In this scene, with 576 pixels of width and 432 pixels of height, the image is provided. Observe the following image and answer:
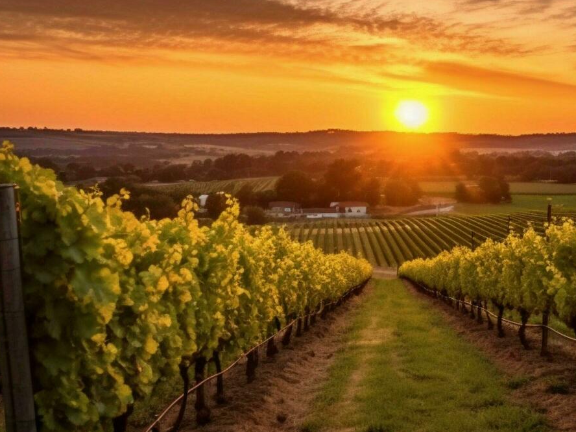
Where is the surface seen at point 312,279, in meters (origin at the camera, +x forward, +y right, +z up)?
(21.87, 0.90, -2.19)

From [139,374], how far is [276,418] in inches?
186

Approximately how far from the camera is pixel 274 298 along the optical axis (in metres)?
15.2

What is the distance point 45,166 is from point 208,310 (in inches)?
177

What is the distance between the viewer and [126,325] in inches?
287

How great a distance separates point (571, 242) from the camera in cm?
1352

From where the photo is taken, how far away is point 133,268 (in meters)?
8.05

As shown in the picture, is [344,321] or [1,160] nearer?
[1,160]

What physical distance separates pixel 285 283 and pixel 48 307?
1216 centimetres

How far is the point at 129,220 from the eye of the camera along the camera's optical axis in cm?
821

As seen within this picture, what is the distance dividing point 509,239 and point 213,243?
499 inches

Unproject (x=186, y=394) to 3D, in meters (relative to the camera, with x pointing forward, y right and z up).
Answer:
(9.50, -1.43, -2.59)

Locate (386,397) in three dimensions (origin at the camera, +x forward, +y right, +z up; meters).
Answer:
(11.85, 1.88, -3.45)

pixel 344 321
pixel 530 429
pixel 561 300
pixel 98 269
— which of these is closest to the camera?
pixel 98 269

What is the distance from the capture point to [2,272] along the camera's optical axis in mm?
5167

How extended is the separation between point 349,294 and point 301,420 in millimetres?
29558

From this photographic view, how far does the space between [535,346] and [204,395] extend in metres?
9.42

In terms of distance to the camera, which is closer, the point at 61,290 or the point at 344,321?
the point at 61,290

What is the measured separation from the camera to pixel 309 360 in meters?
17.5

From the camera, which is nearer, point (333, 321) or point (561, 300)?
point (561, 300)

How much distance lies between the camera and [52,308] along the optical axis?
5.78 m

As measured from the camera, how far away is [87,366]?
243 inches

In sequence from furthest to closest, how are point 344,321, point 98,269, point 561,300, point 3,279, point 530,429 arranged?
point 344,321, point 561,300, point 530,429, point 98,269, point 3,279
